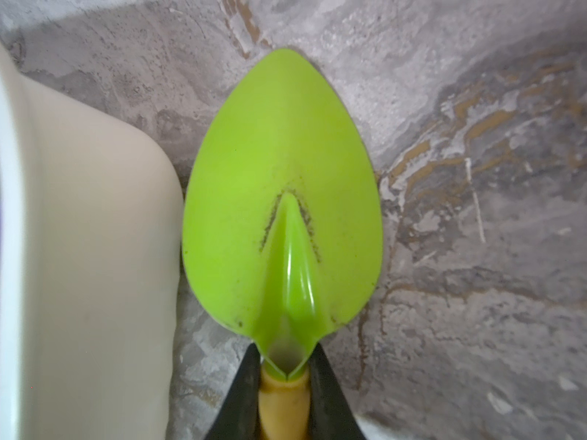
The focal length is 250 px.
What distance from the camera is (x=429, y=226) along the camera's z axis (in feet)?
0.294

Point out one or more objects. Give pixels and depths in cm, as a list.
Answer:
- green-bladed shovel (280,190): 8.2 cm

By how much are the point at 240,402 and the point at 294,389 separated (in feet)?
0.054

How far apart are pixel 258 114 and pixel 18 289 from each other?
79mm

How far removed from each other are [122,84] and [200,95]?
0.192 ft

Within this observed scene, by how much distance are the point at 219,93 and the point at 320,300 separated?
10.1 centimetres

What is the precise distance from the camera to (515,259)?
82mm

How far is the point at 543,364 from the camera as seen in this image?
8.0 centimetres

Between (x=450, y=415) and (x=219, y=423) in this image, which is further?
(x=450, y=415)

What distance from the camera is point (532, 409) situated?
0.268 ft

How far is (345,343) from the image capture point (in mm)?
100

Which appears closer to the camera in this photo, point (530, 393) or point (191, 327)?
point (530, 393)

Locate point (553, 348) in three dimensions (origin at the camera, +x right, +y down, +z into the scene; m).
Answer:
(0.081, 0.037, 0.080)

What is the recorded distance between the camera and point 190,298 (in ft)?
0.409

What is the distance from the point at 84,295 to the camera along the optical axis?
2.63 inches

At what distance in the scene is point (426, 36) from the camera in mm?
88

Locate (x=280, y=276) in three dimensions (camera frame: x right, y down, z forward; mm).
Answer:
(-4, 17, 79)
